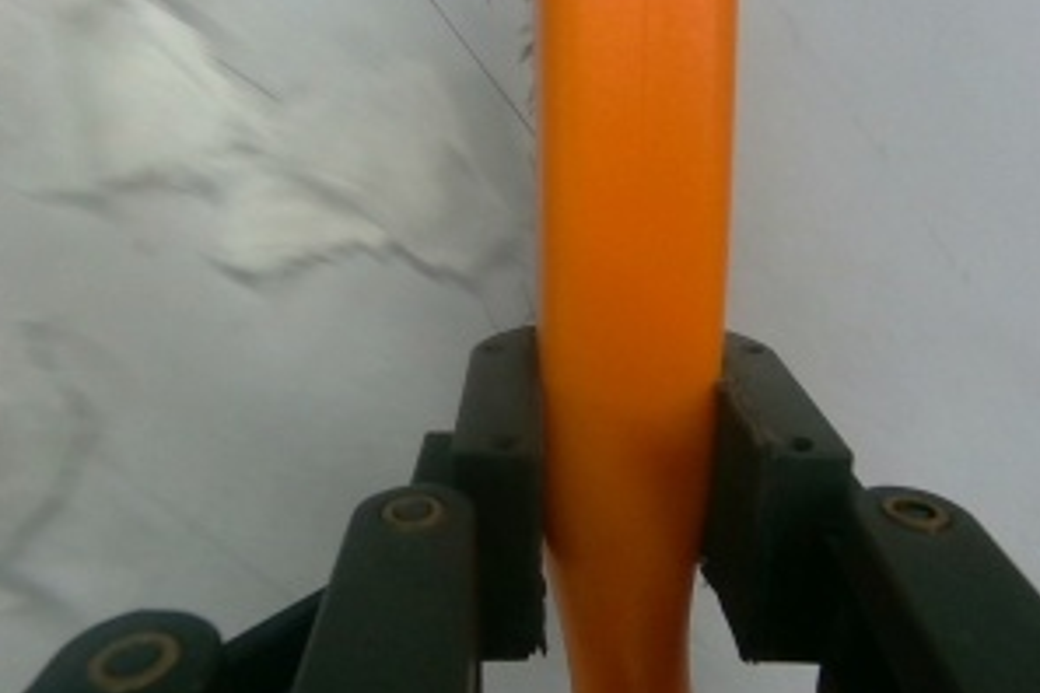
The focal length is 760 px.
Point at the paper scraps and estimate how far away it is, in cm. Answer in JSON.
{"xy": [292, 222], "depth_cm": 17.9}
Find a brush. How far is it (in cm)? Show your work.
Position in the image: (635, 194)
Edges: (541, 350), (723, 350)
Size in the image = 723 - 541 = 182 px
Real size ~ 2.1 cm
Distance = focal length * real size / size in the image = 760 * 2.1 / 182 = 8.8 cm
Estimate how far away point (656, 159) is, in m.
0.083
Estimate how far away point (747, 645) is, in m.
0.080
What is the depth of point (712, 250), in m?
0.086
